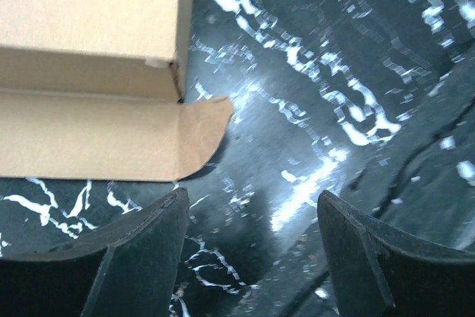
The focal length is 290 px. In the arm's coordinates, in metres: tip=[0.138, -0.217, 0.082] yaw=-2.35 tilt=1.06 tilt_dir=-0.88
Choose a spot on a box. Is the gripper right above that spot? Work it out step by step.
Box: pixel (86, 119)
Going straight down, the gripper lands at: (238, 200)
Gap right in the image: about -0.111 m
Gap up in the image: about 0.057 m
Image right, in the arm's axes = (cos(yaw), sin(yaw)) = (cos(-2.35), sin(-2.35)) = (-0.703, -0.711)
Image up, in the arm's axes = (-sin(yaw), cos(yaw)) = (0.711, -0.703)
Move = gap right * image right + gap up * image up = -0.111 * (-0.703, -0.711) + 0.057 * (0.711, -0.703) = (0.119, 0.039) m
Goal = tip + move = (0.138, -0.217) + (0.119, 0.039) = (0.257, -0.178) m
Distance to move = sqrt(0.119^2 + 0.039^2) = 0.125 m
Lined up (within 0.02 m)? 0.125 >= 0.02, so no
